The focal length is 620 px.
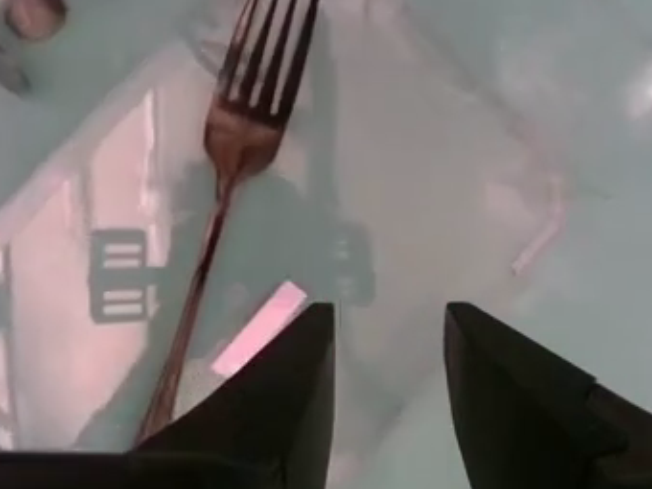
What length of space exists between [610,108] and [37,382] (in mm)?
235

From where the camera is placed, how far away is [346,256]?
228mm

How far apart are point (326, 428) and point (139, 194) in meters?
0.146

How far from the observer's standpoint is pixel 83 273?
0.212 meters

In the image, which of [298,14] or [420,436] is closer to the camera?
[298,14]

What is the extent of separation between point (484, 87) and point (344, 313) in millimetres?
100

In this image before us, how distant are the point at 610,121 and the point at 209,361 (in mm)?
180

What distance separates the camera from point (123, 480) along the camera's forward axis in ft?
0.116

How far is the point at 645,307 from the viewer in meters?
0.254

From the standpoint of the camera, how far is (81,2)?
20.2cm

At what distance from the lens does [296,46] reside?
21.5 centimetres

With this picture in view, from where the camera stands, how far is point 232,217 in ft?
0.718

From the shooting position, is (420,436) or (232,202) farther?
(420,436)

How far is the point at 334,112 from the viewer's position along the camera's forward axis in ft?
0.727

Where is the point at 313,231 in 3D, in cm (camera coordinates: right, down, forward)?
(-0.5, -0.5, 22.5)

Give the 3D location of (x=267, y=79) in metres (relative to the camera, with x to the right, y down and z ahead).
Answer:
(-0.020, -0.057, 0.214)

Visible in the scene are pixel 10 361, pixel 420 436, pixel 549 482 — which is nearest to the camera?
pixel 549 482

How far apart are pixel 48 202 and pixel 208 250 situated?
0.180ft

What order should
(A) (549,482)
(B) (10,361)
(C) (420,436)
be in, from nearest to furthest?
1. (A) (549,482)
2. (B) (10,361)
3. (C) (420,436)

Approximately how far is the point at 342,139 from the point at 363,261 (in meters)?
0.045

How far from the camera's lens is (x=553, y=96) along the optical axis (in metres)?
0.237

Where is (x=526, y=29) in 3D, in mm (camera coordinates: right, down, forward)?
(76, -82, 232)
